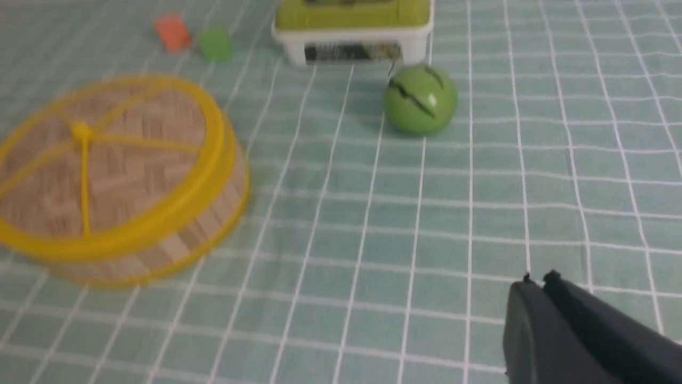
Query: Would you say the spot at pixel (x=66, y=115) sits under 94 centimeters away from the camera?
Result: Yep.
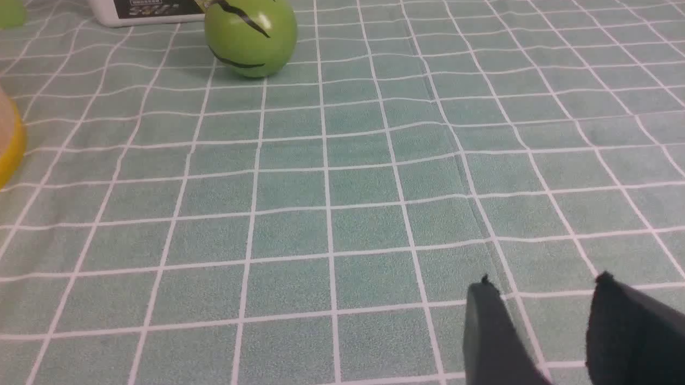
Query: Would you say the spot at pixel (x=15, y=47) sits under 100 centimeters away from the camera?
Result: Yep.
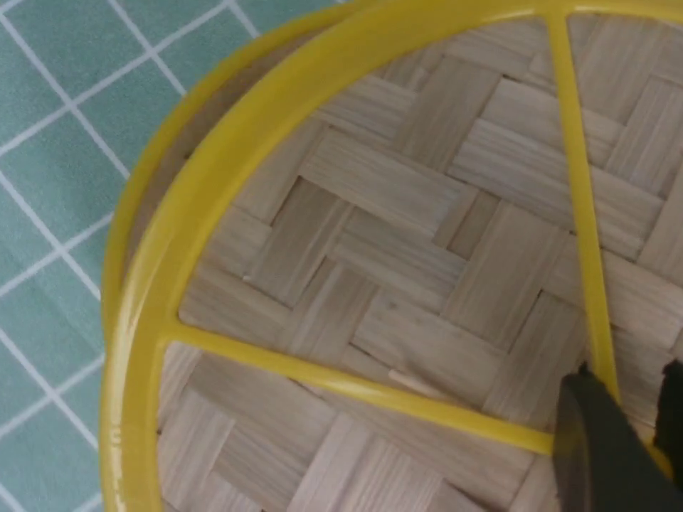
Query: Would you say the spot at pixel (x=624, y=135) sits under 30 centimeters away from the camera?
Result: Yep.
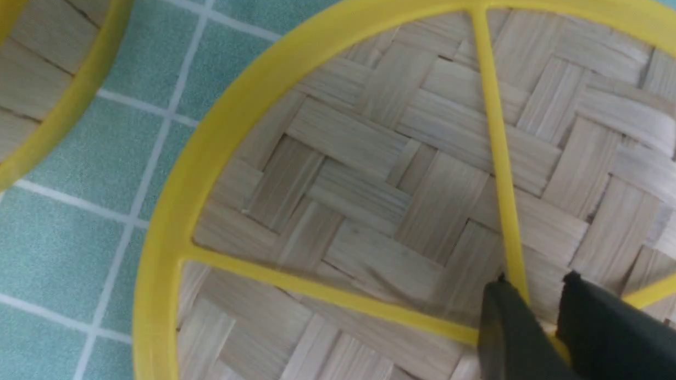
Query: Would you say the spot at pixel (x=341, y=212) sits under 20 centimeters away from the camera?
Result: Yep.
